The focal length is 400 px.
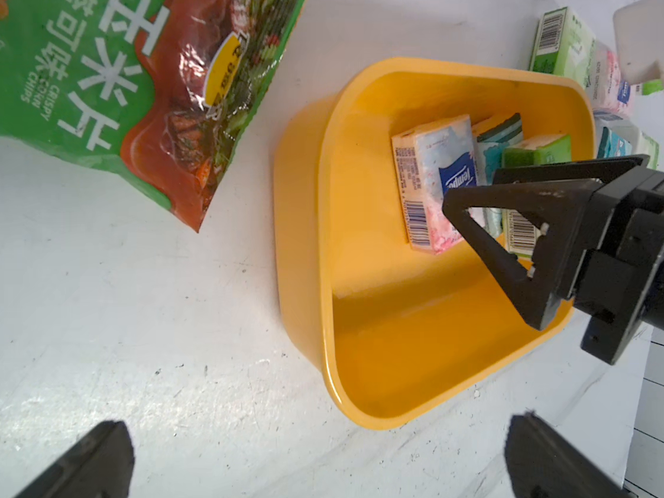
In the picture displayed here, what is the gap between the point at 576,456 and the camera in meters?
0.085

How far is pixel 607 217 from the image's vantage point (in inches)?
6.41

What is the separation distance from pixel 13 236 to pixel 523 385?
442 mm

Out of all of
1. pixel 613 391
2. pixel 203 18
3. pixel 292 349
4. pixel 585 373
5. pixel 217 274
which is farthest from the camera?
pixel 613 391

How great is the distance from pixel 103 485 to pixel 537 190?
18.6 centimetres

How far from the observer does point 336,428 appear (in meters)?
0.275

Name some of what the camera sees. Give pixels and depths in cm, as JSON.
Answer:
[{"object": "snack bag", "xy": [65, 23], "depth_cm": 10.9}]

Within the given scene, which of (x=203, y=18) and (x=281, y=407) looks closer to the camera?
(x=203, y=18)

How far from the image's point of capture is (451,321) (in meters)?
0.291

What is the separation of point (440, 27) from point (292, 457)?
281mm

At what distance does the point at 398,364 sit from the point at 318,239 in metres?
0.121

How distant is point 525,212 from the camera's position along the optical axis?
0.208 metres

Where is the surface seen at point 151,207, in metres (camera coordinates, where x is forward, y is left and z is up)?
(0.177, 0.083, 0.018)

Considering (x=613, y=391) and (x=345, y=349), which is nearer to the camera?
(x=345, y=349)

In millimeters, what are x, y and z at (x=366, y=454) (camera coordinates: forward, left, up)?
(298, -23, -134)

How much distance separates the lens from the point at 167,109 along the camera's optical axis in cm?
13.0

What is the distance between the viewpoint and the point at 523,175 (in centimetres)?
23.9

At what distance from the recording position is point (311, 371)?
25.3cm
